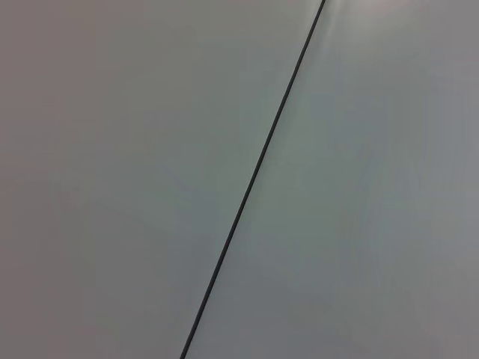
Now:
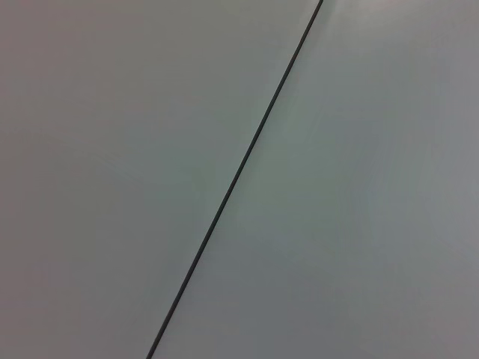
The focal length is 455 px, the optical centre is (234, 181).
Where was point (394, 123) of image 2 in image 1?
[391, 144]
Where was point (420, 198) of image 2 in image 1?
[424, 217]
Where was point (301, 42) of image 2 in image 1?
[296, 71]
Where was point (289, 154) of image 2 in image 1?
[291, 182]
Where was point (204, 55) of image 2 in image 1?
[203, 93]
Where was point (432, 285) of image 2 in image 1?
[443, 303]
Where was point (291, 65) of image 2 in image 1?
[287, 95]
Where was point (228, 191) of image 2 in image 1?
[235, 223]
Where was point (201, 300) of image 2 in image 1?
[216, 333]
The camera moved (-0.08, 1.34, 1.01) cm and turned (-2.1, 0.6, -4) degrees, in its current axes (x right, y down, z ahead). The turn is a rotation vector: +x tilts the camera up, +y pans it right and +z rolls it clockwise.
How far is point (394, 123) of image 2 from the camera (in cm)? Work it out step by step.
In image 1: (391, 144)
Lens distortion: small
Without the rotation = (391, 144) rotated by (2.1, -0.6, 4) degrees = (389, 138)
Parallax in y = 138 - 123 = 15 px
Pixels from centre = 138 - 181 = -43 px
Depth = (focal length · move down - pixels from centre · move ahead) / parallax = (455 · 1.34 - (-43) · 1.01) / 15 = (609.7 - (-43.43)) / 15 = 653.13 / 15 = 43.5 cm
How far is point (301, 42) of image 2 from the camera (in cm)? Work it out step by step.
In image 1: (296, 71)
Lens distortion: small
Without the rotation = (296, 71) rotated by (2.1, -0.6, 4) degrees = (300, 58)
Parallax in y = 58 - 42 = 16 px
Pixels from centre = 58 - 181 = -123 px
Depth = (focal length · move down - pixels from centre · move ahead) / parallax = (455 · 1.34 - (-123) · 1.01) / 16 = (609.7 - (-124.23)) / 16 = 733.93 / 16 = 45.9 cm
